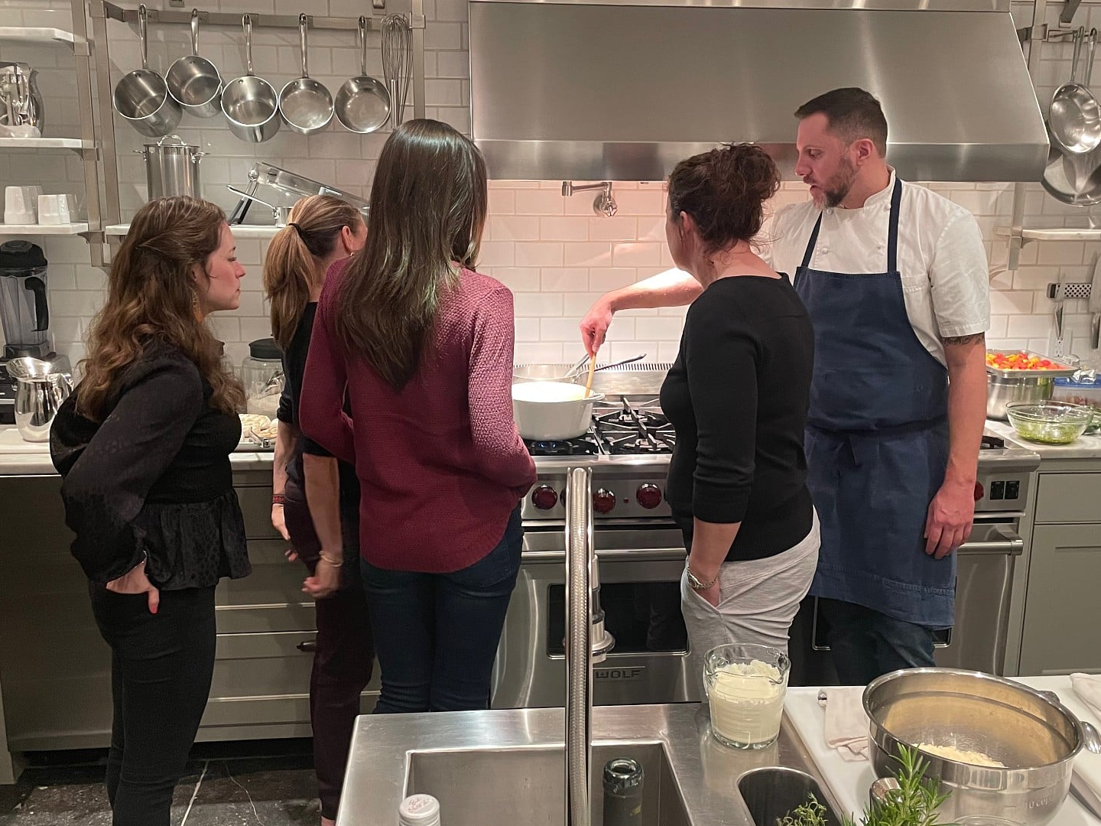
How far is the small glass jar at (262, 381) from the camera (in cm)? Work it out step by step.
Edges: (269, 335), (269, 417)
Real span ≈ 26.0 cm
Span in pixels = 417 - 335 = 82 px
Focal length ≈ 1040 px
Depth = focal length × real span / span in pixels = 1040 × 26.0 / 82 = 329.8 cm
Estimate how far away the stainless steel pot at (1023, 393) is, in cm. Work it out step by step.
Edges: (988, 394), (1052, 394)
Real span ≈ 21.5 cm
Span in pixels = 1052 - 988 = 64 px
Depth = focal length × real span / span in pixels = 1040 × 21.5 / 64 = 349.4 cm
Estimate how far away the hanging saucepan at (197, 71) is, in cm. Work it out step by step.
Edges: (190, 25), (221, 111)
Real span ≈ 28.6 cm
Span in pixels = √((221 - 190)² + (111 - 25)²) = 91 px
Depth = focal length × real span / span in pixels = 1040 × 28.6 / 91 = 326.9 cm
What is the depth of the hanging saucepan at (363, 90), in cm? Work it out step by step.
Edges: (358, 19), (388, 120)
Real span ≈ 33.9 cm
Span in pixels = √((388 - 358)² + (120 - 19)²) = 105 px
Depth = focal length × real span / span in pixels = 1040 × 33.9 / 105 = 335.8 cm
